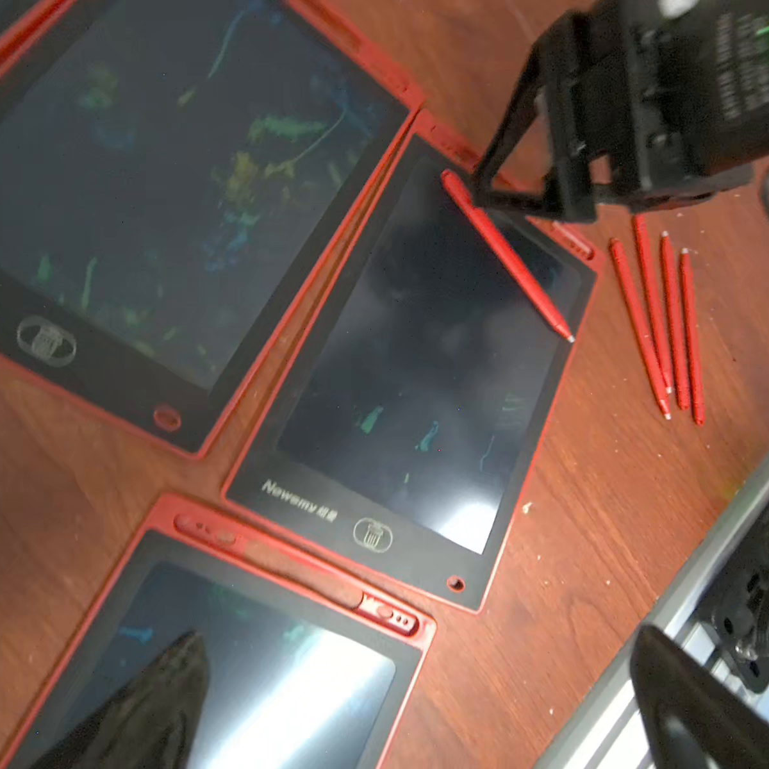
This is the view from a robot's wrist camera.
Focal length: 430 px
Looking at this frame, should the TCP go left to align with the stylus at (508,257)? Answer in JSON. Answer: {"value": false}
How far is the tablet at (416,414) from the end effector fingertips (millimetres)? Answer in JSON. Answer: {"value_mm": 135}
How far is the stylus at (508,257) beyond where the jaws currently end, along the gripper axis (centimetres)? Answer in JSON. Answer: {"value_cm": 19.3}
